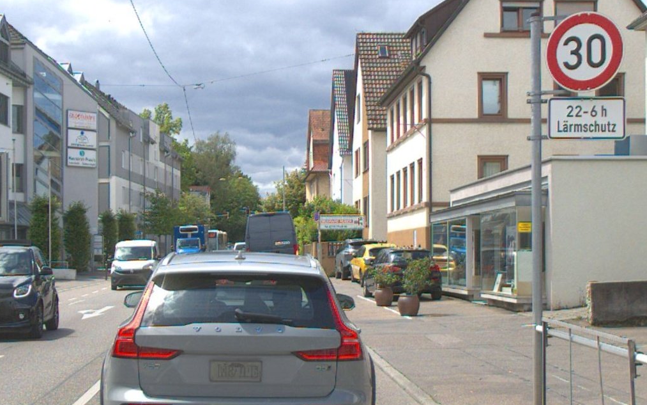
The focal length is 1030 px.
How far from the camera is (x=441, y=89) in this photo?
37730 mm

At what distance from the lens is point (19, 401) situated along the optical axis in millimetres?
10110

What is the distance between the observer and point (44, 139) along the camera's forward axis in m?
64.6

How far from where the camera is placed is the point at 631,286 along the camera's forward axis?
1938 cm

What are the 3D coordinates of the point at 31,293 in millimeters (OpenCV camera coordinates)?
(-5047, 1486, 17566)

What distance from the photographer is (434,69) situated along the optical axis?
3775 cm

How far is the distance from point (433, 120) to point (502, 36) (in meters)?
3.81

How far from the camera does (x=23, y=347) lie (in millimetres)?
15666

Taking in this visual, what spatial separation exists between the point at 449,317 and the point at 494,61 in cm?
1784

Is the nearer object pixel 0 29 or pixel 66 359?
pixel 66 359

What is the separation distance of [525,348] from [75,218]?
45.4 metres

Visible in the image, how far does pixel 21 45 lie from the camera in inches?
2338

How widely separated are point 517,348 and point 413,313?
7.45 meters

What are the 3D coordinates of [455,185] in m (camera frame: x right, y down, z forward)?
(4.74, -0.57, 37.60)

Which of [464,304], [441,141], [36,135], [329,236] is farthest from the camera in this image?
[36,135]

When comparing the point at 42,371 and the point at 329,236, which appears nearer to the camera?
the point at 42,371

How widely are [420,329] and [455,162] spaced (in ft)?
62.3

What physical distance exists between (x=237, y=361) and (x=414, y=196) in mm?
34519

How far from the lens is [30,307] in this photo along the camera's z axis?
56.6ft

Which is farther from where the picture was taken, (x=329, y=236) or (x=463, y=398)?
(x=329, y=236)

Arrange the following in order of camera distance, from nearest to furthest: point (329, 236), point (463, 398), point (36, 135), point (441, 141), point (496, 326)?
point (463, 398)
point (496, 326)
point (441, 141)
point (329, 236)
point (36, 135)

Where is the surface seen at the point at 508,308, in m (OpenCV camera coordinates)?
(4.25, 2.32, 23.87)

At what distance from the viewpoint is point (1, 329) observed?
56.7 feet
